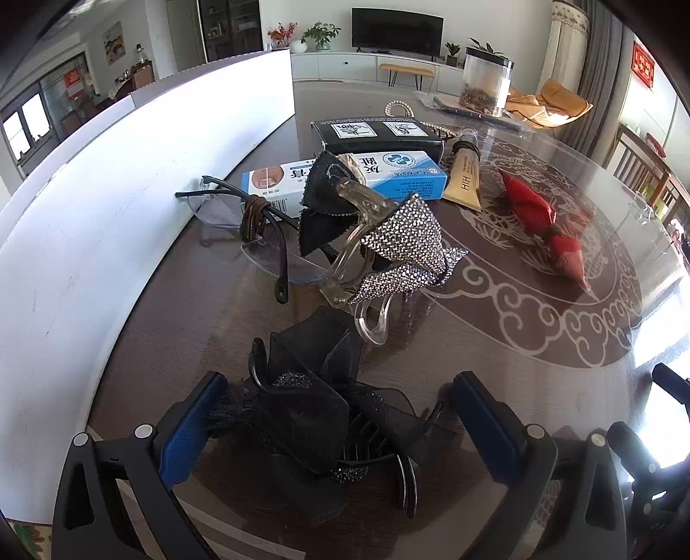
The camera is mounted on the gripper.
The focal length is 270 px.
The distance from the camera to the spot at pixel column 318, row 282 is 15 centimetres.
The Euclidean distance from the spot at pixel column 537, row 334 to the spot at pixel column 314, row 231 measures 14 centimetres.
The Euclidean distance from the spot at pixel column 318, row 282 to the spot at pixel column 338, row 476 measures 10 centimetres.
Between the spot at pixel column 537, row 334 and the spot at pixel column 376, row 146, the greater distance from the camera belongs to the spot at pixel column 376, row 146.
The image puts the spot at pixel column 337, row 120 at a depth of 20 centimetres.
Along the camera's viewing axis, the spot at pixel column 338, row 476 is 8 centimetres out.
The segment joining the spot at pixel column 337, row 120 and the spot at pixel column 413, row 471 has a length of 26 centimetres.
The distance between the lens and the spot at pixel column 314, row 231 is 11 centimetres.
